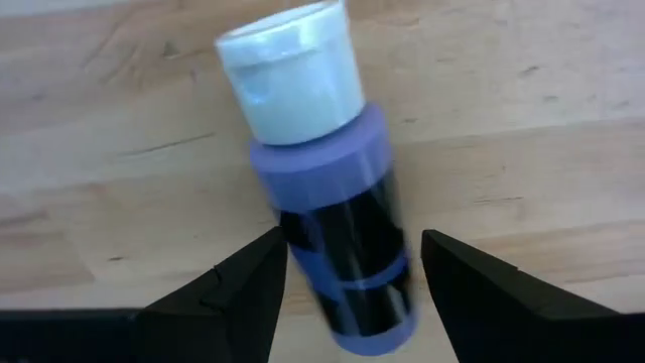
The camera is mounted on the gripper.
in gripper-cam coordinates, is the white cap seen at (293, 71) an up move or a down move? up
How far would my fingertips travel in a straight line to get to the purple paint bottle seen at (338, 216), in millimeters? 33 mm
Is the gripper currently to the right of the white cap seen at (293, 71), so that it must move left? Reply YES or NO. YES
Range to the white cap seen at (293, 71), in millimeters? 67 mm
